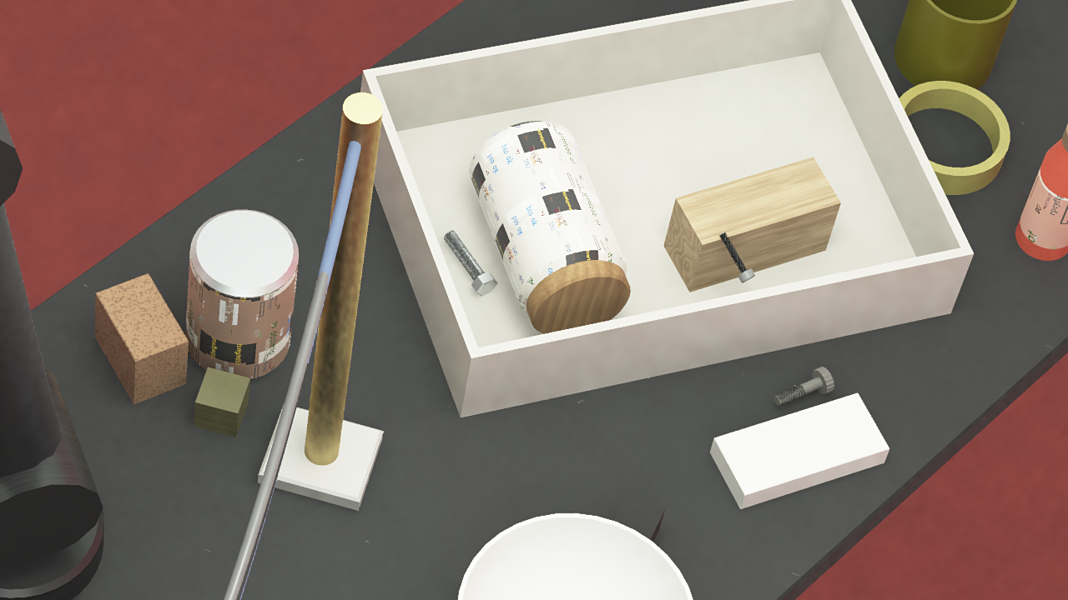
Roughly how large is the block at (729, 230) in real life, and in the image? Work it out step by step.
Actual span ≈ 13.1 cm
Edge pixels: (665, 250), (837, 197)
Apparent span = √((837 - 665)² + (250 - 197)²) = 180 px
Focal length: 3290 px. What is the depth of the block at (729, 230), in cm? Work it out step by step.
Distance = focal length × actual span / apparent span = 3290 × 13.1 / 180 = 239.4 cm
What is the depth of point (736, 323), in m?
2.333
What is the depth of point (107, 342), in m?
2.295
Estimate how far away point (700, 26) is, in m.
2.468
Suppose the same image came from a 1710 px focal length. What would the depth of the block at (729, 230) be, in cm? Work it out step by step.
Distance = focal length × actual span / apparent span = 1710 × 13.1 / 180 = 124.5 cm
